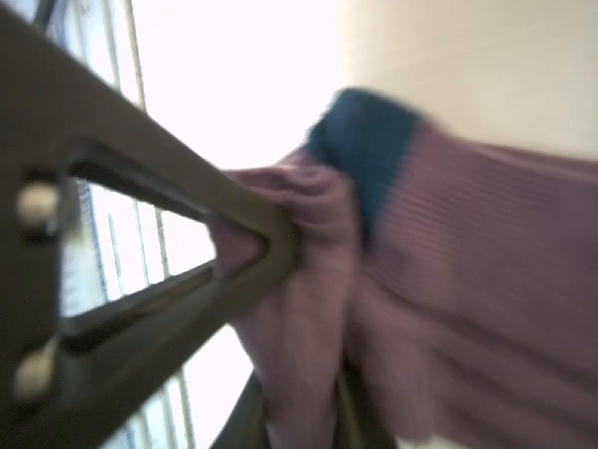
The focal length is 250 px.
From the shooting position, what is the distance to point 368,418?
6.4cm

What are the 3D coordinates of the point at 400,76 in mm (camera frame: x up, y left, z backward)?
(47, -34, -83)

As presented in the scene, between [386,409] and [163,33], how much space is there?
0.594ft

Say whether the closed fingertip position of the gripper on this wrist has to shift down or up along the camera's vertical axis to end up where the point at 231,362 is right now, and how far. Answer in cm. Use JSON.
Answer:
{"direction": "down", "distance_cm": 2.1}

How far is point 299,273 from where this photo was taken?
8.1 cm

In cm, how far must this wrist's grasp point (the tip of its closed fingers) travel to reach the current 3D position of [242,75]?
11.5

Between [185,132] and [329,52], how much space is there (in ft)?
0.268

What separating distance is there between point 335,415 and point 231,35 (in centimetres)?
14.2

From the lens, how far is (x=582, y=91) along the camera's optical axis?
6.4 centimetres

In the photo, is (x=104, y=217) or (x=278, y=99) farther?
(x=104, y=217)

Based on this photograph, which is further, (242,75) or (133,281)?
(133,281)

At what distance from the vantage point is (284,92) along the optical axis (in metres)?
0.103

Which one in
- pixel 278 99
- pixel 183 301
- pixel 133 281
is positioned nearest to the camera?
pixel 183 301

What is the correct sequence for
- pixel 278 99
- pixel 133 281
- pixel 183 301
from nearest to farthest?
pixel 183 301, pixel 278 99, pixel 133 281

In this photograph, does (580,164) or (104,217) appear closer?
(580,164)

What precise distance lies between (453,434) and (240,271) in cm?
8.2

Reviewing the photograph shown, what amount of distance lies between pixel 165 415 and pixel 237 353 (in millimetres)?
83

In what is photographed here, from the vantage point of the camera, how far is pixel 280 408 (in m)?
0.071

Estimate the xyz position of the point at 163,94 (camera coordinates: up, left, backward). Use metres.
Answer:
(0.066, 0.073, -0.135)

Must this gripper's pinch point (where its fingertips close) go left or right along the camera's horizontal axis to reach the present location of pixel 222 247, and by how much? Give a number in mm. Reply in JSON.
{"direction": "left", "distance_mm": 23}

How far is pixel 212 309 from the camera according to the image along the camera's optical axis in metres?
0.061

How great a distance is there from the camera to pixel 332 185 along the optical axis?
0.247 feet

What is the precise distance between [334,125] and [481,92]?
45 mm

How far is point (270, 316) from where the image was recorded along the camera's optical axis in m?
0.077

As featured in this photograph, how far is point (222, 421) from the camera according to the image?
0.478ft

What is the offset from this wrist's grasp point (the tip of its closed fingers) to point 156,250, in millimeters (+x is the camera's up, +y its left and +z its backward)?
(34, 86, -57)

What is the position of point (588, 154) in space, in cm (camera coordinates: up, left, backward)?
(1.8, -7.8, -6.5)
